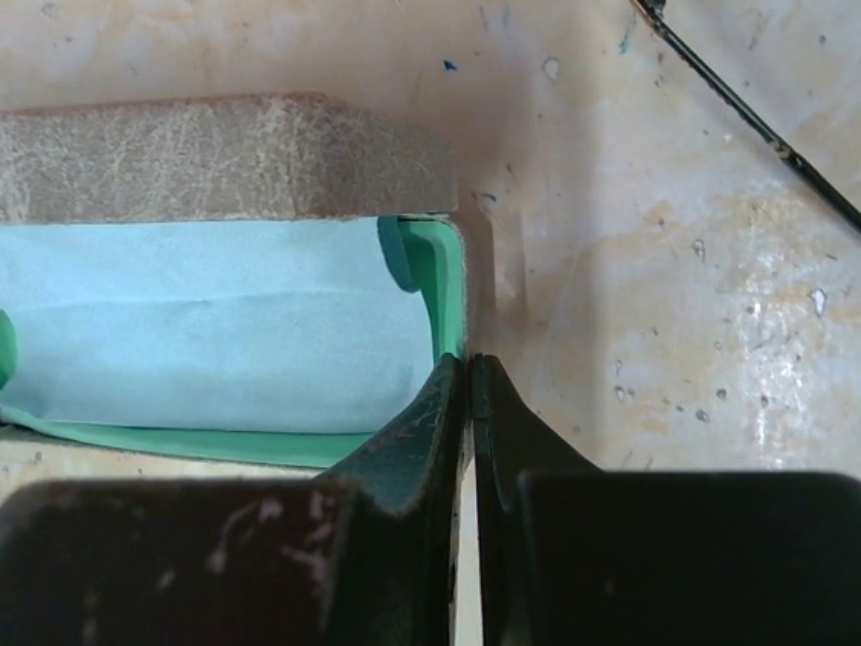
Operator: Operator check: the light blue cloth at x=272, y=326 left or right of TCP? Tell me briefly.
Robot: Left, I think.
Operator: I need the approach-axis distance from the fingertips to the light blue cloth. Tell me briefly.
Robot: That'd be 1.7 centimeters.
